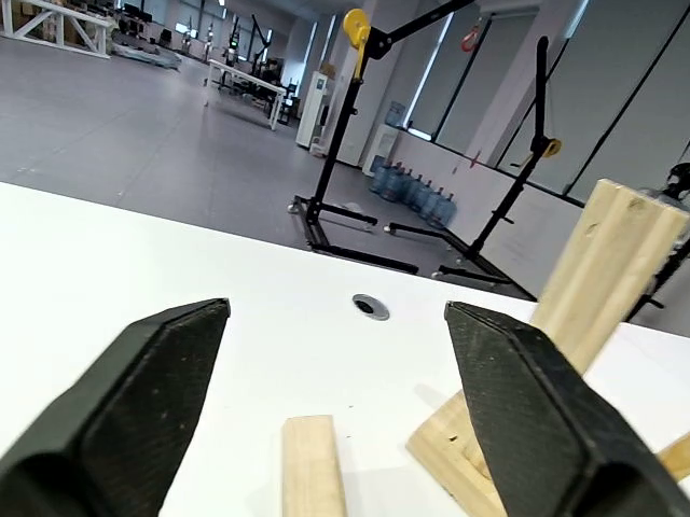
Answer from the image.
Which is closer: pixel (425,387), pixel (653,455)?
pixel (653,455)
Along the viewing direction, how far away is pixel (283,275)?
17.4in
Can you tell me which is farther away, pixel (339,369) or pixel (632,303)?
pixel (339,369)
which is nearer, pixel (368,271) or pixel (366,361)
pixel (366,361)
How far would I have to move to get from pixel (366,361) to pixel (425,387) in a straight line?
2.7in
Using depth, how far is pixel (653,455) from pixel (339,369)?
11.1in
